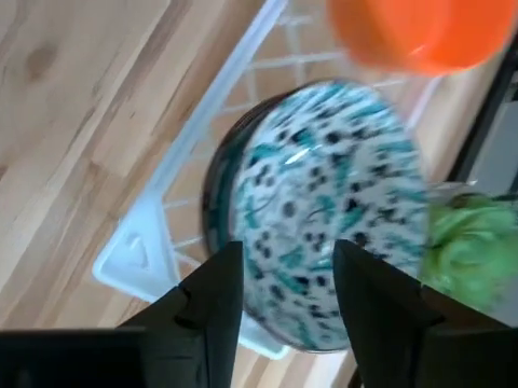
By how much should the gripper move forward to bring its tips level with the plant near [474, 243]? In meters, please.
About 0.163 meters.
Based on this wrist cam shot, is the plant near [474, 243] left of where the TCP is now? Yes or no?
no
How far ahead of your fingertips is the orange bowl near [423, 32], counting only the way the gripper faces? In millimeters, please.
It's 159 millimeters.
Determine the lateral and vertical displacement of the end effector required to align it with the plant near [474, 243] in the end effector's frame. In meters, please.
It's 0.170 meters right and 0.084 meters down.
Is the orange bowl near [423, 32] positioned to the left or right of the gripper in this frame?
Confirmed: right.
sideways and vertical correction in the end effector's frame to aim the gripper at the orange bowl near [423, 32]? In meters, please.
You'd move 0.099 meters right and 0.075 meters up.
